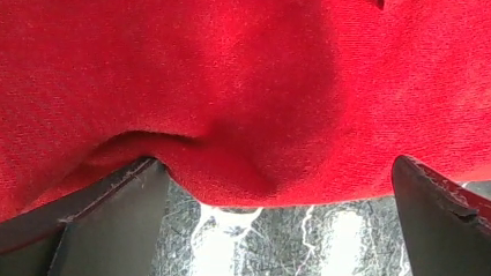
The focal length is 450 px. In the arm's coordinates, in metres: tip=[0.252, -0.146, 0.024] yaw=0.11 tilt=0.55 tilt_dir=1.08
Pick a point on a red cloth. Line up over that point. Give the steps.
Red cloth: pixel (277, 12)
Where the gripper would land: (276, 164)
Error right in the image ≈ 0.004 m
Error up in the image ≈ 0.050 m
Image right, in the arm's axes = (cos(yaw), sin(yaw)) = (cos(0.11), sin(0.11)) = (0.994, 0.110)
Image up, in the arm's axes = (-sin(yaw), cos(yaw)) = (-0.110, 0.994)
Move = error right × image right + error up × image up = 0.004 × (0.994, 0.110) + 0.050 × (-0.110, 0.994) = (-0.002, 0.050) m
Goal = tip + move = (0.252, -0.146) + (-0.002, 0.050) = (0.250, -0.096) m
Length of the move = √((-0.002)² + 0.050²) = 0.050 m
Lined up before moving (within 0.02 m)? 0.050 ≥ 0.02, so no
